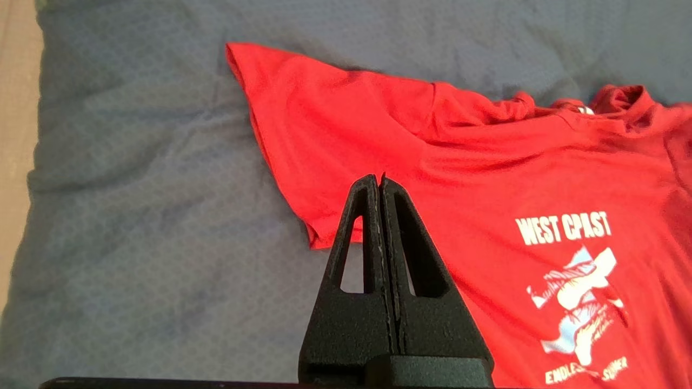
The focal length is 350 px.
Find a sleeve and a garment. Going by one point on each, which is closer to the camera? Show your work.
Sleeve: at (339, 119), depth: about 25.3 cm
Garment: at (549, 188), depth: about 34.7 cm
Comparison: 25.3 < 34.7
Answer: sleeve
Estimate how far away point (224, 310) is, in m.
0.227
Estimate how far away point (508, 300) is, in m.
0.319
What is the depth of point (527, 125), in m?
0.310
